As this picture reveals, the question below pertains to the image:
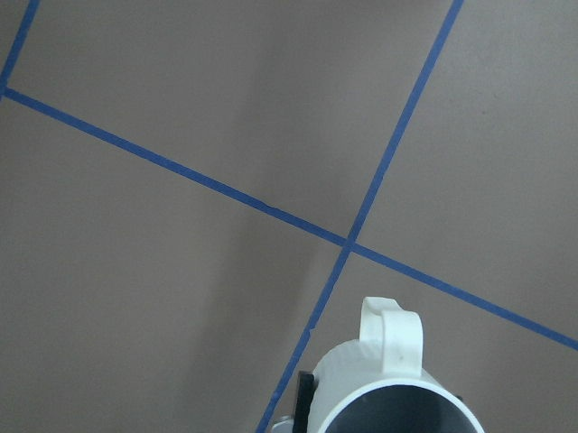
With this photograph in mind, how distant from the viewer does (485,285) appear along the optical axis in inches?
17.92

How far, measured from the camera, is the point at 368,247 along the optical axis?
0.450m

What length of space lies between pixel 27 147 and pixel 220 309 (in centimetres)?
26.4

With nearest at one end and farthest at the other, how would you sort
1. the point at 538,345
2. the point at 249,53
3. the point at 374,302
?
the point at 374,302
the point at 249,53
the point at 538,345

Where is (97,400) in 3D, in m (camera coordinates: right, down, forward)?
(-0.209, 0.199, 0.458)

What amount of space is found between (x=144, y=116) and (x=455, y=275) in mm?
371

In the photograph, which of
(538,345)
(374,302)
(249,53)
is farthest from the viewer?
(538,345)

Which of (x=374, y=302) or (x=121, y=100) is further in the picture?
(x=121, y=100)

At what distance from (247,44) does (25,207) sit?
288 mm

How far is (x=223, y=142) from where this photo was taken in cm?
43.9

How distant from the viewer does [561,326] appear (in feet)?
1.509

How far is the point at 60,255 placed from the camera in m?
0.445

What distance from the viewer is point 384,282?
1.487ft

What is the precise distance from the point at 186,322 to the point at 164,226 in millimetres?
106

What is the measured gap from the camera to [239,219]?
1.462 ft

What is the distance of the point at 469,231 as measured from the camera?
1.478 feet

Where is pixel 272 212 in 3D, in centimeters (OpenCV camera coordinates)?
(-1.8, -0.7, 44.5)

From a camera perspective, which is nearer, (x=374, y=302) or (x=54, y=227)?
(x=374, y=302)

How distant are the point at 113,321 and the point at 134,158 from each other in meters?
0.176

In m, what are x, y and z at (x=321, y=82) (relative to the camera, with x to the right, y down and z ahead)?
(0.034, -0.142, 0.436)

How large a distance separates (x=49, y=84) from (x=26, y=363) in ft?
0.980

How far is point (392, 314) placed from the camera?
20.0 centimetres
